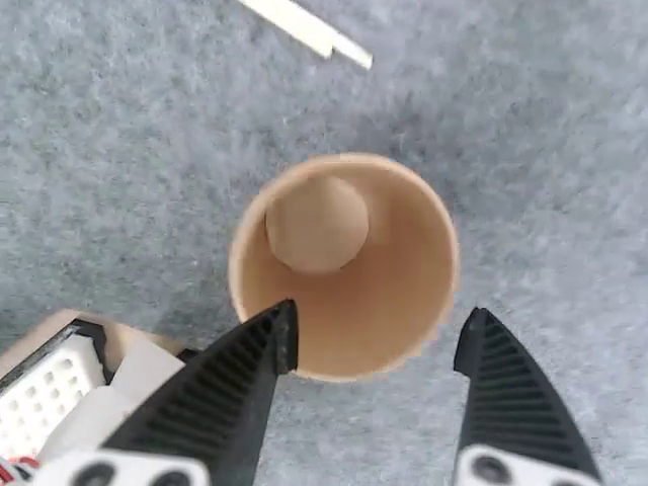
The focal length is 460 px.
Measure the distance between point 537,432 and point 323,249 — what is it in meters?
0.16

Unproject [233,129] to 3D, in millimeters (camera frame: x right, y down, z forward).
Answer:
(-40, -51, 212)

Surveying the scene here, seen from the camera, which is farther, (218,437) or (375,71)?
(375,71)

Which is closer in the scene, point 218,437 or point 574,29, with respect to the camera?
point 218,437

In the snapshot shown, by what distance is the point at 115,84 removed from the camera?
0.658ft

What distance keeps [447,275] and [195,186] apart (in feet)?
0.40

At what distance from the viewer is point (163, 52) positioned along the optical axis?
7.87 inches

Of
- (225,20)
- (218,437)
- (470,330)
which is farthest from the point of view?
(225,20)

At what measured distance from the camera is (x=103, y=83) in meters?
0.20

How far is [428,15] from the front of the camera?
21.3 cm

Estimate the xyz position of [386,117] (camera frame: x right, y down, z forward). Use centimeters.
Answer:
(3.2, -5.8, 22.1)

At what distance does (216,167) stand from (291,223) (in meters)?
0.04

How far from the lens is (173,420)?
87mm

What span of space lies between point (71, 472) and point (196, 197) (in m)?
0.16

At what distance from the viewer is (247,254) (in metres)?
0.16

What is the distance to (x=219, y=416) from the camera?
9.1 cm

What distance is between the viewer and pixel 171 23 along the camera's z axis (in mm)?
198
